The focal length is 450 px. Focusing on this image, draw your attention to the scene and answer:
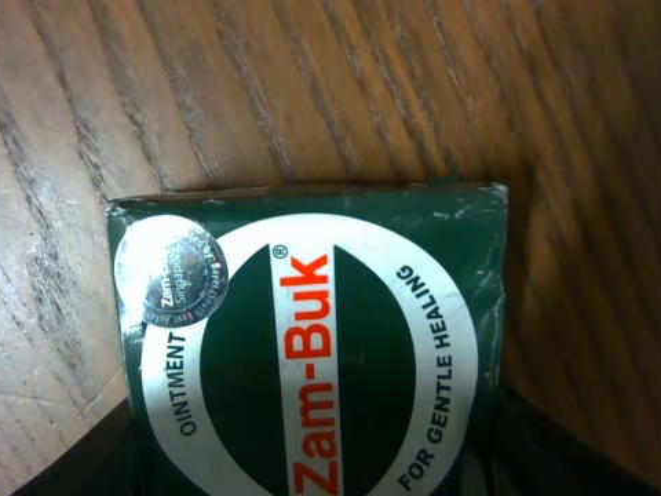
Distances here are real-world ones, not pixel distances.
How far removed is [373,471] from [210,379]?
0.031 metres

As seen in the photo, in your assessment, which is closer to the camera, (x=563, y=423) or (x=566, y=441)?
(x=566, y=441)

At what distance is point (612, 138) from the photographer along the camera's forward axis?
9.3 centimetres

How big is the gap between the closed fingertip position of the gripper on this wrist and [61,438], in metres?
0.057

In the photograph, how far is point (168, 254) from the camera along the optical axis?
67 millimetres

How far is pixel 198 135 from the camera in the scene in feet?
0.294

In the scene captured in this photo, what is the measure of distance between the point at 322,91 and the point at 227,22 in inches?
0.90

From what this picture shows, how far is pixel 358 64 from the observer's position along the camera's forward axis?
3.48 inches

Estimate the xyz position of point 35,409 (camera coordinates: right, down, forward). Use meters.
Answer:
(-0.068, 0.038, 0.098)

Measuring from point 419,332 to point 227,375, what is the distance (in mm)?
31

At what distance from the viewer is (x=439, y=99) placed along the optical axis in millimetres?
90

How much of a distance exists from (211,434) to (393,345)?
0.033 meters

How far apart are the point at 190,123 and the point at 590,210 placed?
8.4 cm

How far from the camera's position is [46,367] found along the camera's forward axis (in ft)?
0.317

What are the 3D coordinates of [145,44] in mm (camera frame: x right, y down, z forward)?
(-37, -40, 86)

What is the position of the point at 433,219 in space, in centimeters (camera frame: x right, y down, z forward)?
(1.5, -0.4, 6.8)

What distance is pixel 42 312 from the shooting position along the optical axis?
0.094 meters

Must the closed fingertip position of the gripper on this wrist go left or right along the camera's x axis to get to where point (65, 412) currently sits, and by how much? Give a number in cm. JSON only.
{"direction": "left", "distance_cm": 5.4}

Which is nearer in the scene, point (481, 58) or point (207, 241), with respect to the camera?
point (207, 241)

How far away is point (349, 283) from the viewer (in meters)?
0.069

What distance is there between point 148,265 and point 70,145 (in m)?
0.041

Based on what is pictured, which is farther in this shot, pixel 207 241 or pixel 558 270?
pixel 558 270

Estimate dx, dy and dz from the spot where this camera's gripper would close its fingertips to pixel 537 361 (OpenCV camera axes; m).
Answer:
(0.053, -0.009, 0.007)

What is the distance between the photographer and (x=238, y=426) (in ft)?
0.234
